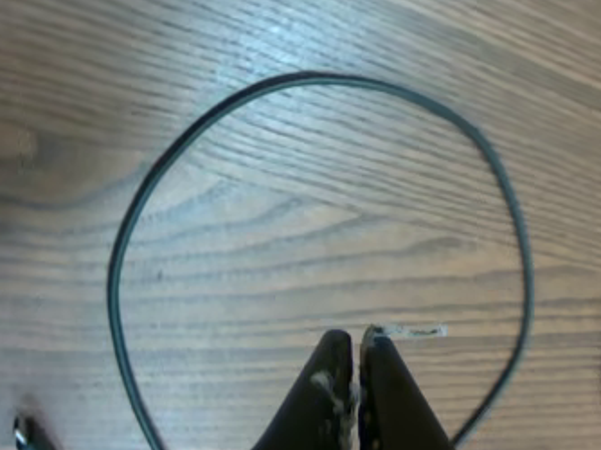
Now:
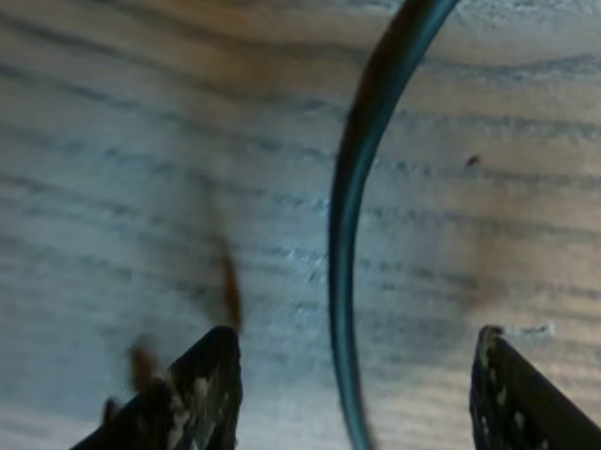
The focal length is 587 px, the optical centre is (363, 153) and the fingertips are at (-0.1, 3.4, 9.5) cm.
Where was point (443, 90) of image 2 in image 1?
[140, 251]
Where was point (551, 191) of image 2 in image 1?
[195, 282]
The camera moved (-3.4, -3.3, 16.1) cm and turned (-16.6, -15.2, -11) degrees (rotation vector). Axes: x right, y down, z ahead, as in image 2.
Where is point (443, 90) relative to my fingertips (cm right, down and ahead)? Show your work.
Same point in image 1: (140, 251)
Lens distortion: small
With the camera's turn undone = (140, 251) rotated by (16.6, 15.2, 11) degrees = (308, 52)
Parallax in x = 308 - 443 = -135 px
Pixels from centre = 308 - 363 = -55 px
Depth = (focal length * move right - pixels from centre * move ahead) / parallax = (587 * (-3.4) - (-55) * 16.1) / (-135) = (-1995.8 - (-885.5)) / (-135) = -1110.3 / (-135) = 8.2 cm
Right of the camera = (x - centre x) * depth / focal length = (443 - 363) * 8.2 / 587 = 1.1 cm
Down from the camera = (y - centre y) * depth / focal length = (90 - 153) * 8.2 / 587 = -0.9 cm
Offset = (right, down, depth) - fingertips = (1.1, -0.9, 8.2) - (-0.1, 3.4, 9.5) = (1.2, -4.3, -1.3) cm
Would closing now pinch that exact spot? no
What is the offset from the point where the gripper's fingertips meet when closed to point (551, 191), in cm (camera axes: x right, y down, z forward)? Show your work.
Same point in image 1: (195, 282)
Lens distortion: small
With the camera's turn undone = (195, 282) rotated by (16.6, 15.2, 11) degrees = (352, 90)
Parallax in x = 352 - 551 = -199 px
Pixels from centre = 352 - 363 = -11 px
Depth = (focal length * move right - pixels from centre * move ahead) / parallax = (587 * (-3.4) - (-11) * 16.1) / (-199) = (-1995.8 - (-177.1)) / (-199) = -1818.7 / (-199) = 9.1 cm
Right of the camera = (x - centre x) * depth / focal length = (551 - 363) * 9.1 / 587 = 2.9 cm
Down from the camera = (y - centre y) * depth / focal length = (191 - 153) * 9.1 / 587 = 0.6 cm
Offset = (right, down, depth) - fingertips = (2.9, 0.6, 9.1) - (-0.1, 3.4, 9.5) = (3.0, -2.8, -0.4) cm
Would closing now pinch that exact spot? no
